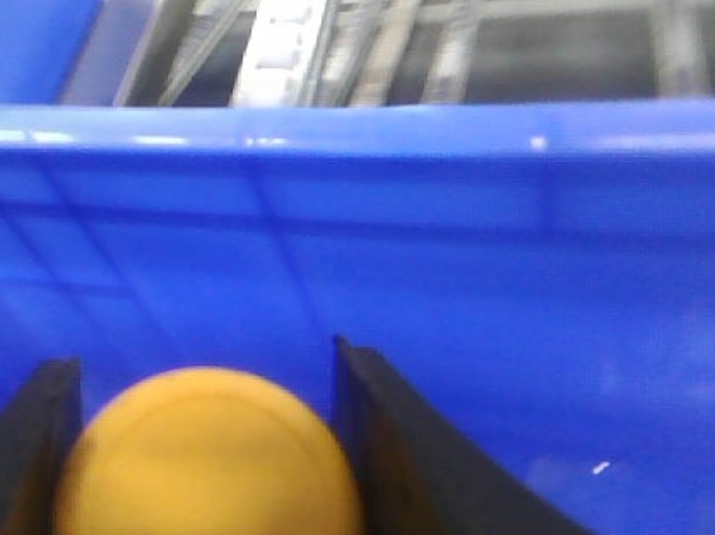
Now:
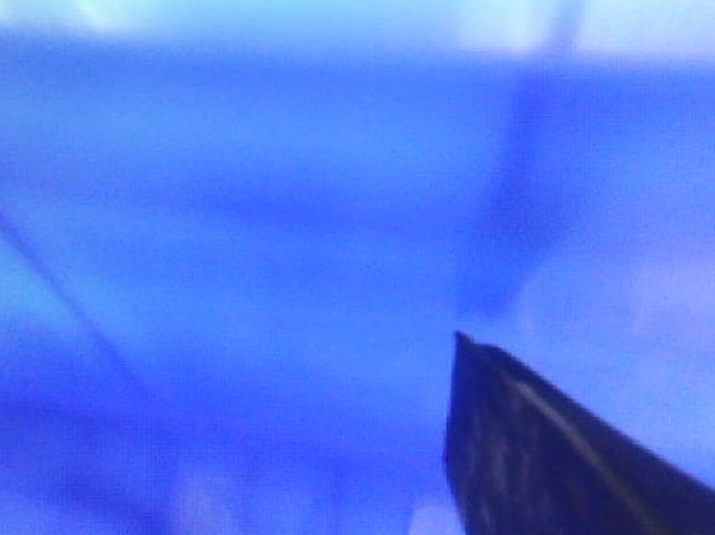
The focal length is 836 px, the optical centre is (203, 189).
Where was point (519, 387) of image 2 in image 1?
on the gripper
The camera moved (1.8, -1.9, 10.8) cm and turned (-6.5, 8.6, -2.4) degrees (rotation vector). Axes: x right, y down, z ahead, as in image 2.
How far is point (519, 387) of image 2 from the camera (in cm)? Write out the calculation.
Same point in image 1: it moves with the camera, so can't triangulate
Estimated depth ~ 9.9 cm
